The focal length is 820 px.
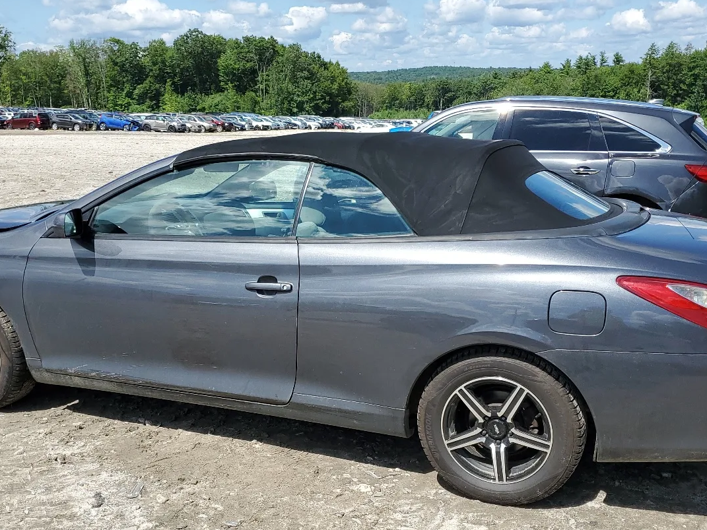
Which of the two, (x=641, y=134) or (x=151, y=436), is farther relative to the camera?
(x=641, y=134)

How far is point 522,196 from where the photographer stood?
3.87 metres

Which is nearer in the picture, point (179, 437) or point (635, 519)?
point (635, 519)

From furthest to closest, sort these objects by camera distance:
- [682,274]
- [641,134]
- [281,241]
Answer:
[641,134] → [281,241] → [682,274]

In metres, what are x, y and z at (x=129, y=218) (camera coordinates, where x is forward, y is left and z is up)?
(4.44, 1.21, 0.25)

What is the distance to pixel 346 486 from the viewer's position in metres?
3.89

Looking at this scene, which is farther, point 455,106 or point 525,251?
point 455,106

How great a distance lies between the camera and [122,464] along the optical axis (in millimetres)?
4100

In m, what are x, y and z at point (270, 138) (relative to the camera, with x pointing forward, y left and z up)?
(4.43, 0.44, 0.67)

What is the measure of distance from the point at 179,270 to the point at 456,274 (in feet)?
4.69

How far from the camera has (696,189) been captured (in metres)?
7.63

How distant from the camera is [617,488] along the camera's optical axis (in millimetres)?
3881

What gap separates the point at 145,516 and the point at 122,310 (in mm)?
1144

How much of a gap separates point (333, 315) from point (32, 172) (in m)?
19.6

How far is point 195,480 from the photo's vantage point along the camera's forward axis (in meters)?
3.93

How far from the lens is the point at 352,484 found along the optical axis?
12.8 ft

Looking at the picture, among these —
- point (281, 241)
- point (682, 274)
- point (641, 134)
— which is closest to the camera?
point (682, 274)

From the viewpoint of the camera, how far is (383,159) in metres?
4.01

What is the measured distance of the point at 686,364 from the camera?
330cm

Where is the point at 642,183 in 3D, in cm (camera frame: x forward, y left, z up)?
(776, -270, 75)

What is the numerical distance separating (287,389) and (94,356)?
1.16m

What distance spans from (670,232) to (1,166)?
890 inches

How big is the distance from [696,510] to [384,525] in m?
1.42
